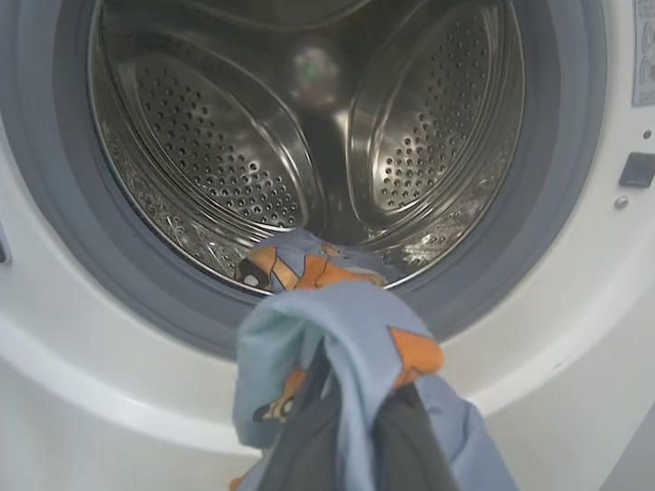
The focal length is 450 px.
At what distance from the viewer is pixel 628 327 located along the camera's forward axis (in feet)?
0.93

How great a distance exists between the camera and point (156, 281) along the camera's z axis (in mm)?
288

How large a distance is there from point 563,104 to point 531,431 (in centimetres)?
24.9

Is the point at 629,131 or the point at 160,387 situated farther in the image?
the point at 160,387

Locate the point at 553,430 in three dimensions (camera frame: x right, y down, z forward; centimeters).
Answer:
(18.0, 14.9, 33.1)

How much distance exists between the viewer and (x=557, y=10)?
20.4cm

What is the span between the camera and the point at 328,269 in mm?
355

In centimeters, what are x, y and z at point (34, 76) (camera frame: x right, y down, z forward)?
(-14.1, -8.2, 22.4)

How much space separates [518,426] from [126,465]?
11.73 inches

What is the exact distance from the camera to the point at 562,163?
0.24 m

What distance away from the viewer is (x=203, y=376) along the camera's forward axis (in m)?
0.32

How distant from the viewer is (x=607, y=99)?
0.748ft

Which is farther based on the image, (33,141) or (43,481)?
(43,481)

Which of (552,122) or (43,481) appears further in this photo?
(43,481)

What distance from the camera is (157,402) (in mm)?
322

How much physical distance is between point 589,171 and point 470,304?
11.0 cm

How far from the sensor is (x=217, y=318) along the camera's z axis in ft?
1.00

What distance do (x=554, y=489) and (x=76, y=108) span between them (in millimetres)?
464

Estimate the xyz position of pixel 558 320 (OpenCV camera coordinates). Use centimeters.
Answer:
(16.3, 5.4, 29.7)

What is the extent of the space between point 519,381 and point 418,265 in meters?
0.12

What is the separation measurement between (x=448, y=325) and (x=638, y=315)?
12.9 centimetres
